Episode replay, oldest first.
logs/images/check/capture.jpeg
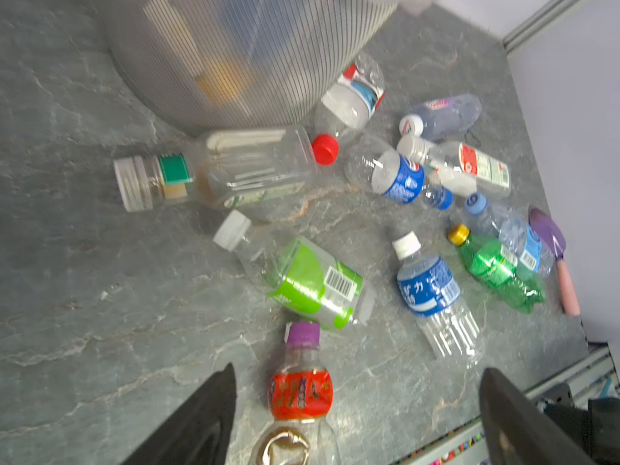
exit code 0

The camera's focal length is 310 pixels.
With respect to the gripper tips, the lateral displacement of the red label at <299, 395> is 4 cm left.
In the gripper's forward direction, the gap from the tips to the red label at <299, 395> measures 10 cm.
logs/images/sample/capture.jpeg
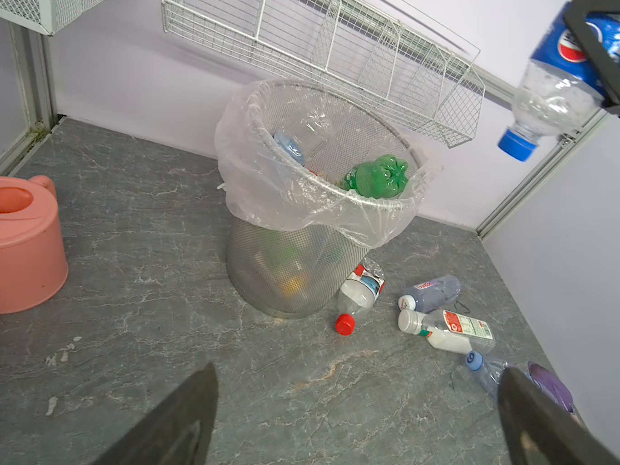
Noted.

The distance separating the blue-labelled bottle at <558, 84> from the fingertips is 28 cm.
